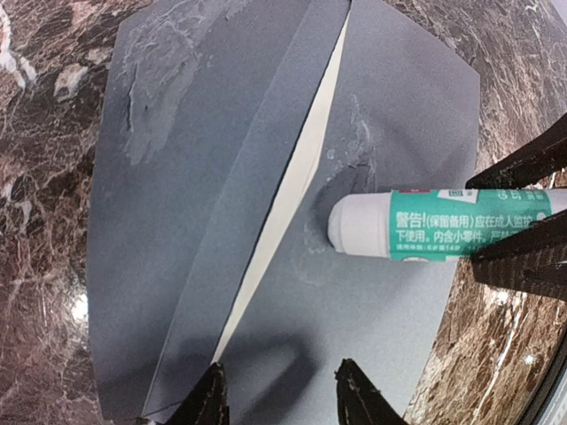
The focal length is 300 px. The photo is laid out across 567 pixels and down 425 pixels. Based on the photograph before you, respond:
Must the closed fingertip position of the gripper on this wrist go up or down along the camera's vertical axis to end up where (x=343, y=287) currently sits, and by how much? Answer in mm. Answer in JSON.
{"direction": "up", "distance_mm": 26}

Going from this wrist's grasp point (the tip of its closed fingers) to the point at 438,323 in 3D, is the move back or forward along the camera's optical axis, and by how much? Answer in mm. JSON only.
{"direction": "forward", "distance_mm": 30}

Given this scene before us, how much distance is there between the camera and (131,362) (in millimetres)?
88

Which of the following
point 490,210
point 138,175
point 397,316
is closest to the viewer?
point 490,210

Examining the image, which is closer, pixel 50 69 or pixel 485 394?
pixel 50 69

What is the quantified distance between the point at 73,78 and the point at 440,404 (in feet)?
0.736

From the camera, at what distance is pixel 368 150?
11.9 centimetres

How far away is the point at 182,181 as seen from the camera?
99 mm

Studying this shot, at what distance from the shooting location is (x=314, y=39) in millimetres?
118

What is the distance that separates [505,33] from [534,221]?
0.746ft

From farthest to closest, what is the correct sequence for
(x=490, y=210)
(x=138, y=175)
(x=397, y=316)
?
(x=397, y=316) > (x=138, y=175) > (x=490, y=210)

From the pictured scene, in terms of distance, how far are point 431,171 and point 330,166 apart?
5.4 cm

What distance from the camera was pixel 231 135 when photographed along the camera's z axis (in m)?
0.104

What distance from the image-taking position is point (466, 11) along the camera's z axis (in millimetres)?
159

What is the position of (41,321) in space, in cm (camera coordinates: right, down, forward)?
(-8.3, 3.8, 8.0)

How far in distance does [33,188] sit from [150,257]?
0.051m

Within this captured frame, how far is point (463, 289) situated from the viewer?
12.9 cm

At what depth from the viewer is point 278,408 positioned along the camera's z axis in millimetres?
99

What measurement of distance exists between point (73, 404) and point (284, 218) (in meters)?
0.107

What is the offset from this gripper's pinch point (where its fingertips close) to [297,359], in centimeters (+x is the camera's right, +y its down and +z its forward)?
(0.6, -0.1, 1.1)

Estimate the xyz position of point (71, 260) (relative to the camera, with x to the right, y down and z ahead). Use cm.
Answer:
(-6.9, 1.6, 8.6)

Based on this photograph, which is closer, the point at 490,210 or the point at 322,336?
the point at 490,210

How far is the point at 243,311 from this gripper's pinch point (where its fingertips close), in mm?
26

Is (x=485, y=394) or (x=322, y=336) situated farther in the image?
(x=485, y=394)

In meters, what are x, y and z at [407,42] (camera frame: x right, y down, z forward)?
(0.071, -0.091, 0.134)

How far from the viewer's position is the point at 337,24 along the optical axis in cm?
12.3
